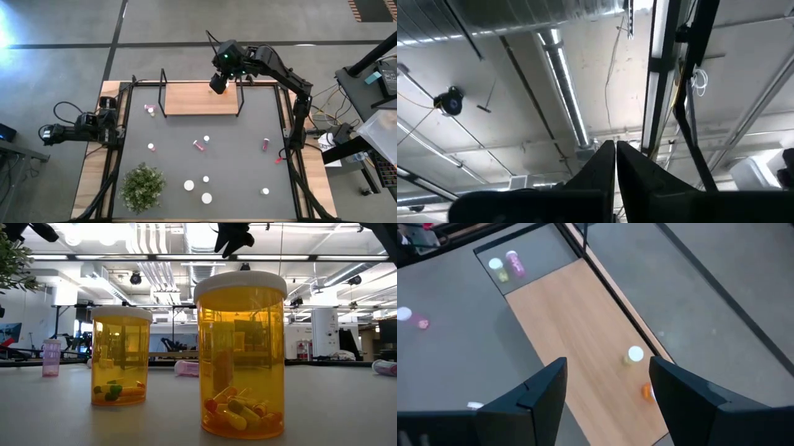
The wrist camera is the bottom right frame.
The along-axis distance from the fingertips to the orange bottle at pixel <646, 390> works out to 22 cm.
To center the orange bottle at pixel <646, 390> on the tool axis, the gripper moves 9 cm right and 18 cm down.
From the end effector fingertips to the small white-capped bottle at pixel <634, 354> it is 24 cm.
